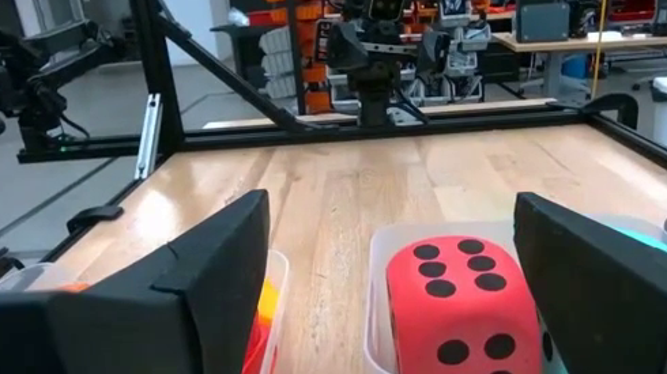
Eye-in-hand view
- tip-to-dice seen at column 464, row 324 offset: right: 5 cm, down: 12 cm, forward: 8 cm
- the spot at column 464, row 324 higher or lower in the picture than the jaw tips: lower
